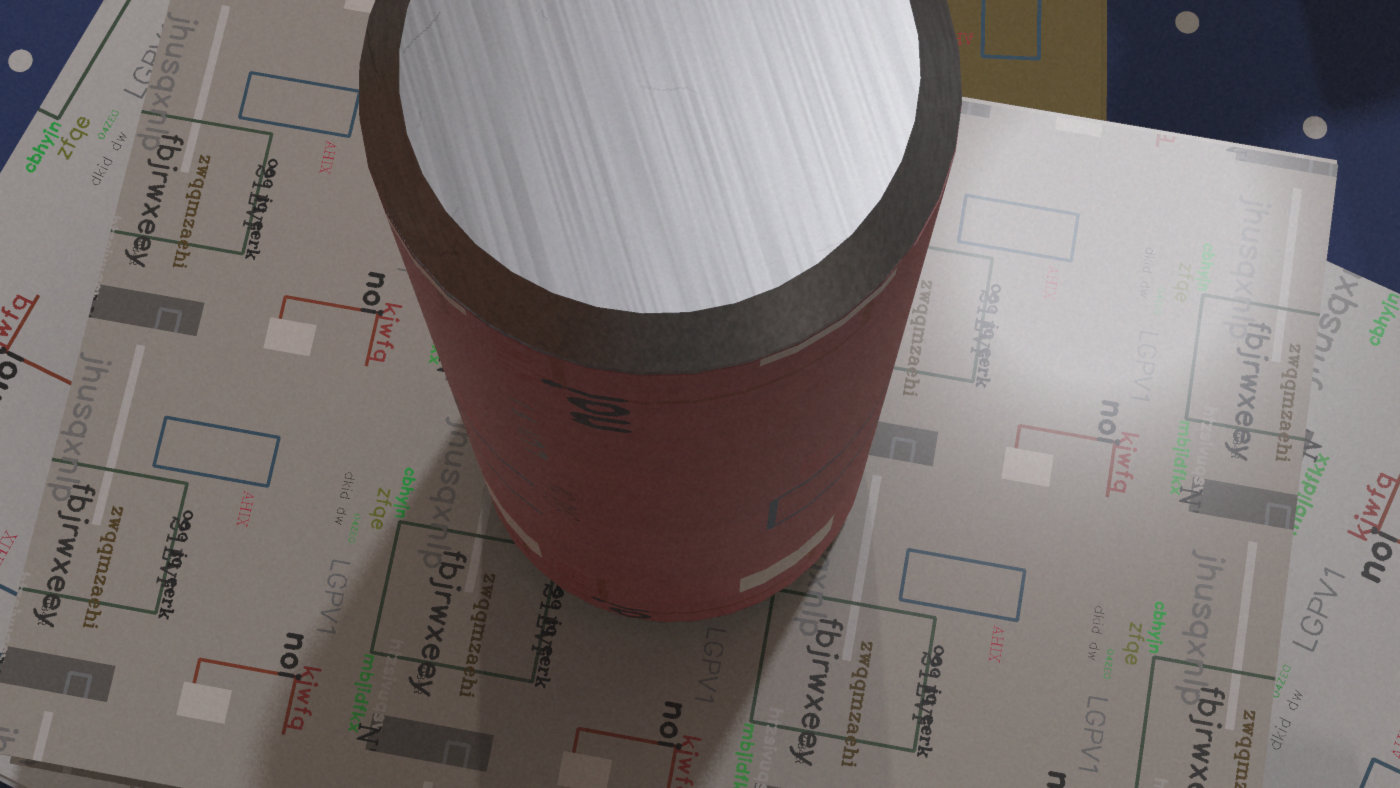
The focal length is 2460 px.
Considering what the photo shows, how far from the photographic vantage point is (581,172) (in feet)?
0.687

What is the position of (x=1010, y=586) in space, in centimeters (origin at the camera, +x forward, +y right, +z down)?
(33.6, 4.2, 2.6)

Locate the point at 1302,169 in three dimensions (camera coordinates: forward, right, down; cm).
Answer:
(35.2, 8.6, -3.2)

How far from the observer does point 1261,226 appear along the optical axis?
34.9cm

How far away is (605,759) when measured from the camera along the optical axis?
1.082 ft

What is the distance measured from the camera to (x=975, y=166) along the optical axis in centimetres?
35.2

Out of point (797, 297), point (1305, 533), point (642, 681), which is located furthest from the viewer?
point (1305, 533)

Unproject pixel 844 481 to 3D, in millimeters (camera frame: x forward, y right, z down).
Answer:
(294, 17, 10)

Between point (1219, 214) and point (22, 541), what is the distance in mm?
192

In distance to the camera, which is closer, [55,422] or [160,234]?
[160,234]

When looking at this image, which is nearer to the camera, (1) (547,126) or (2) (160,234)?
(1) (547,126)

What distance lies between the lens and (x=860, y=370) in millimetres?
238

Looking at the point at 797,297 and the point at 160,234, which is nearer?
the point at 797,297

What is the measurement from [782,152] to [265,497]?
15.0cm

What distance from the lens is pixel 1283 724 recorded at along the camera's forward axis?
0.382m

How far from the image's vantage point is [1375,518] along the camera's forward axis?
390 millimetres

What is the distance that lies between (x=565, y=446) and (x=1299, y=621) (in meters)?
0.182

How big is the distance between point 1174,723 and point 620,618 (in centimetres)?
7.6

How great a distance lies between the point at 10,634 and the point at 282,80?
8.7cm

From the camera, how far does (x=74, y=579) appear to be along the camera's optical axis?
33.6cm

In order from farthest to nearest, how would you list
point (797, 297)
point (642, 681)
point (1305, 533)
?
point (1305, 533) > point (642, 681) > point (797, 297)

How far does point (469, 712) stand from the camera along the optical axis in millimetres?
331

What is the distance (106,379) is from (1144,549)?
14.6 cm
